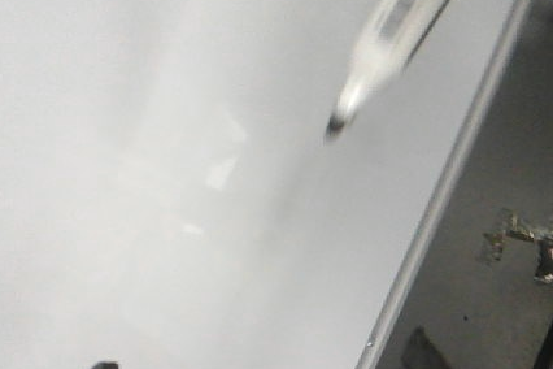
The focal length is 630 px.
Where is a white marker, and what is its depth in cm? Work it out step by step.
Location: (397, 26)
Endpoints: (360, 36), (403, 64)
Size in pixels = √((403 − 360)² + (64 − 36)²) = 51 px
Real size ≈ 1.3 cm
Distance from the camera = focal length × real size / size in pixels = 630 × 1.3 / 51 = 16.1 cm
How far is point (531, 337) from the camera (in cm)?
105.0
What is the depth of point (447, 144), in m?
0.409
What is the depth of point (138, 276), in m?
0.291
